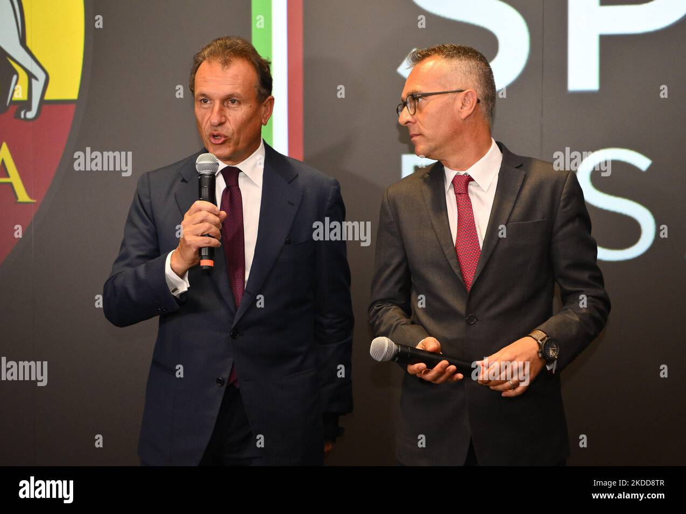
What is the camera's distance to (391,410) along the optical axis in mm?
3604

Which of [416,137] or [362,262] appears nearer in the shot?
[416,137]

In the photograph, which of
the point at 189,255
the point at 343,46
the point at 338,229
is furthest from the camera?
the point at 343,46

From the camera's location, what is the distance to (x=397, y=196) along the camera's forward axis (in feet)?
8.41

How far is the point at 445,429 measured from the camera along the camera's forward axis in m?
2.33

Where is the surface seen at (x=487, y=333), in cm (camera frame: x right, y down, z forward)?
(49, 26, 233)

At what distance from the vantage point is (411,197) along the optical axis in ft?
8.26

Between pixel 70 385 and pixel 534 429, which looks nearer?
pixel 534 429

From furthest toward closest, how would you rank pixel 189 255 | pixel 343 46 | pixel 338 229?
pixel 343 46 → pixel 338 229 → pixel 189 255

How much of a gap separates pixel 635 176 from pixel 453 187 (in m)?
1.40

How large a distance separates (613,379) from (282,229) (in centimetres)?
204

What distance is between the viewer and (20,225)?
3668 mm

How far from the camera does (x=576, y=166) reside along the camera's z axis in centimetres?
344

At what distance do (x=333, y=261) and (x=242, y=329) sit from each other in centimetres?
46

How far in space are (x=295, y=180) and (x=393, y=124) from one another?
112cm

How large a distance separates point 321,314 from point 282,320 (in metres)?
0.22

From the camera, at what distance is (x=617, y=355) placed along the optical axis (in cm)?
350

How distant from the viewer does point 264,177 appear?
2538 mm

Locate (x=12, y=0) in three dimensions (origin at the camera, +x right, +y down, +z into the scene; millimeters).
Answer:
(-1740, -1354, 3610)

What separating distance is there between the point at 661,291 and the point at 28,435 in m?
3.41

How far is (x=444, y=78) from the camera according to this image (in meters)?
2.53

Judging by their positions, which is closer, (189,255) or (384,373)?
(189,255)

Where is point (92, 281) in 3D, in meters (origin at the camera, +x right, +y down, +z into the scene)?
(-1.34, 0.13, 3.68)
